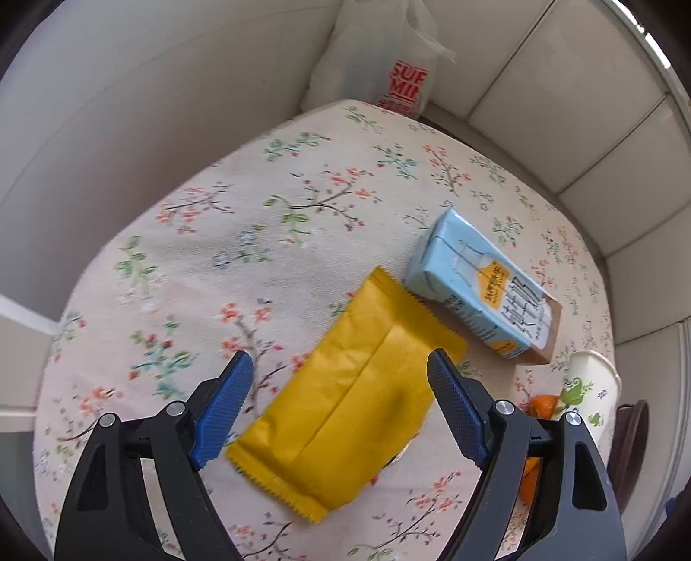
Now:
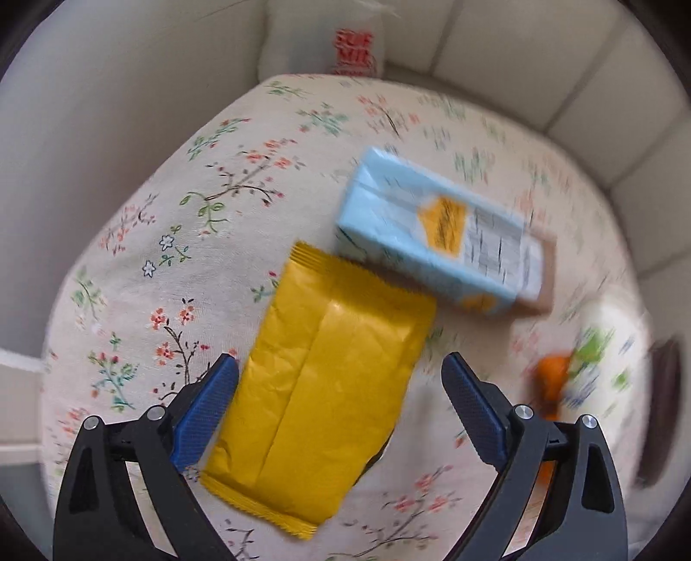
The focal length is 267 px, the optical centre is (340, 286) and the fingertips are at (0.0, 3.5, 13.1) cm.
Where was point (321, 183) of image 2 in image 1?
[395, 221]
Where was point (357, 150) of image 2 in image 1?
[423, 198]
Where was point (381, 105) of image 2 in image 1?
[442, 157]
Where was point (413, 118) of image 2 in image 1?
[466, 175]
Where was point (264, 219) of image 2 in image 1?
[346, 242]
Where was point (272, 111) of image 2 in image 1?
[352, 137]
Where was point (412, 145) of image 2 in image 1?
[463, 202]
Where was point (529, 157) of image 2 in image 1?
[548, 226]
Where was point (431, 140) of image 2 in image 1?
[477, 199]
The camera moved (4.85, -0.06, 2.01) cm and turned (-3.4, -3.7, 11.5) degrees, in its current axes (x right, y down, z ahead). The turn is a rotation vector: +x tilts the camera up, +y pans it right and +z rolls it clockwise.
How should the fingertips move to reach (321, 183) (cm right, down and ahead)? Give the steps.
Same point in image 1: (395, 221)
Lens distortion: small
Without the rotation = (395, 221) rotated by (3.4, 3.7, -11.5) degrees = (398, 191)
Shift in x = 398 - 321 = 77 px
Pixels from centre = 398 - 340 = 58 px
Depth = (focal length × move right - pixels from centre × move ahead) / shift = (267 × 4.85 - 58 × 2.01) / 77 = (1294.95 - 116.58) / 77 = 1178.37 / 77 = 15.3 cm
Right of the camera ≈ -1.1 cm
Down from the camera ≈ -6.2 cm
From the fingertips = (right, down, depth) - fingertips = (-1.1, -6.2, 15.3) - (0.0, 3.5, 13.1) = (-1.1, -9.7, 2.2) cm
Between the fingers? no
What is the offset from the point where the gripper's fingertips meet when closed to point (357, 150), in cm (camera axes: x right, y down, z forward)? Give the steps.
Same point in image 1: (423, 198)
Lens distortion: small
Without the rotation = (423, 198) rotated by (3.4, 3.7, -11.5) degrees = (423, 161)
Shift in x = 423 - 357 = 66 px
Pixels from centre = 423 - 340 = 83 px
Depth = (focal length × move right - pixels from centre × move ahead) / shift = (267 × 4.85 - 83 × 2.01) / 66 = (1294.95 - 166.83) / 66 = 1128.12 / 66 = 17.1 cm
Right of the camera ≈ 1.2 cm
Down from the camera ≈ -9.7 cm
From the fingertips = (right, down, depth) - fingertips = (1.2, -9.7, 17.1) - (0.0, 3.5, 13.1) = (1.2, -13.2, 4.0) cm
Between the fingers? no
